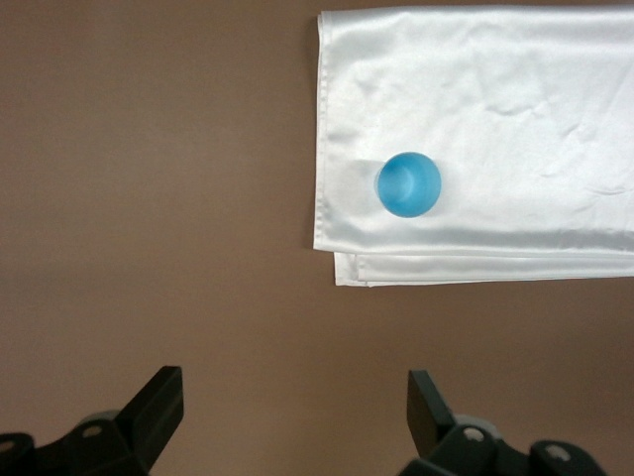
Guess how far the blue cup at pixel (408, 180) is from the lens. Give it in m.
0.430 m

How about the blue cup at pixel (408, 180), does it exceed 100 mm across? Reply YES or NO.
NO

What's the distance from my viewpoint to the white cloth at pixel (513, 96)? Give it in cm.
50.9 cm

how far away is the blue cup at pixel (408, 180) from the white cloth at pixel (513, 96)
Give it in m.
0.217 m

